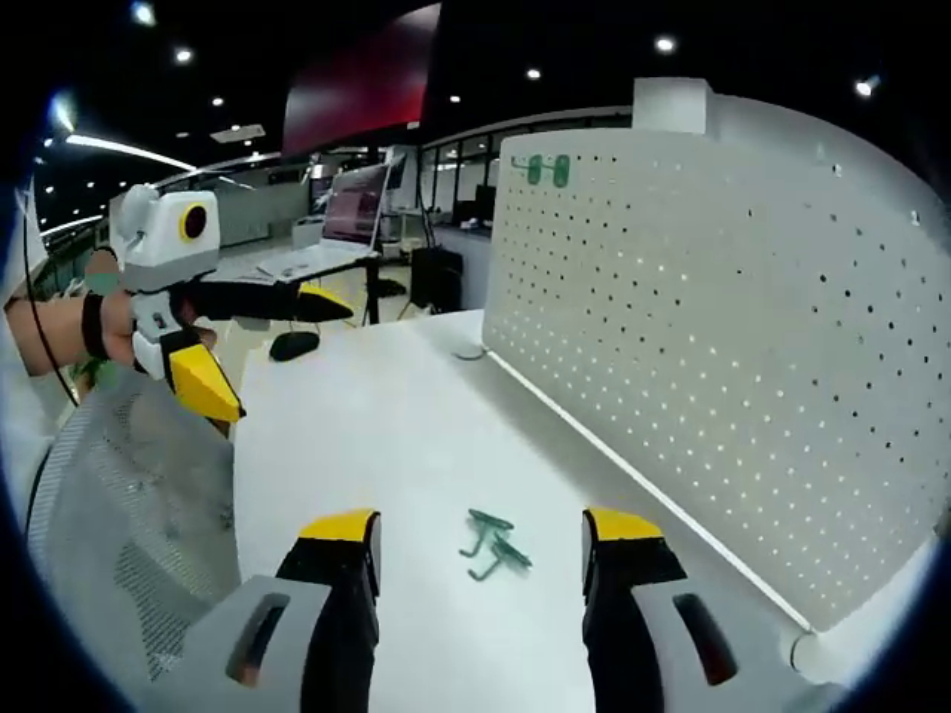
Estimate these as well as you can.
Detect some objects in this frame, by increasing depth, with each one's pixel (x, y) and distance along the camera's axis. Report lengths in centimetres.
1. green metal hook: [501, 548]; 24.1 cm
2. green metal hook: [486, 523]; 26.5 cm
3. white desk: [385, 418]; 38.4 cm
4. black computer mouse: [287, 346]; 47.3 cm
5. computer monitor: [352, 213]; 74.5 cm
6. computer monitor: [485, 195]; 265.1 cm
7. computer monitor: [394, 181]; 265.2 cm
8. computer monitor: [464, 211]; 269.5 cm

